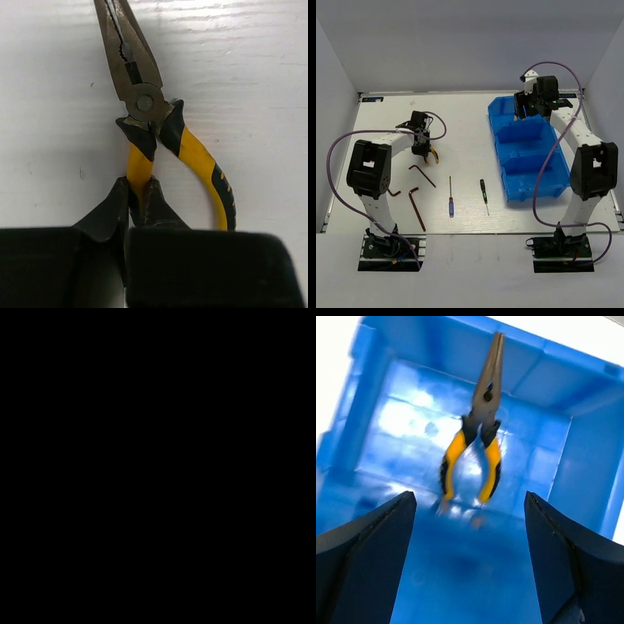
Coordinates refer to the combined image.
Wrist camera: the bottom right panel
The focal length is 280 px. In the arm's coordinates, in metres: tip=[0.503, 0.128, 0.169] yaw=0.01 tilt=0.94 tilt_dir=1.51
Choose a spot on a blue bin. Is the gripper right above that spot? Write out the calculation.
Blue bin: at (594, 457)
Spot straight below the gripper: (462, 490)
Offset right in the image ≈ 0.111 m
Offset up in the image ≈ 0.031 m
Image right, in the arm's axes = (cos(yaw), sin(yaw)) = (cos(0.01), sin(0.01)) = (1.000, 0.010)
Image up, in the arm's axes = (-sin(yaw), cos(yaw)) = (-0.010, 1.000)
Move = offset right × image right + offset up × image up = 0.111 × (1.000, 0.010) + 0.031 × (-0.010, 1.000) = (0.111, 0.032) m
Goal = tip + move = (0.503, 0.128) + (0.111, 0.032) = (0.614, 0.160) m
Length of the move = √(0.111² + 0.032²) = 0.116 m
Lined up (within 0.02 m)? 0.116 ≥ 0.02, so no
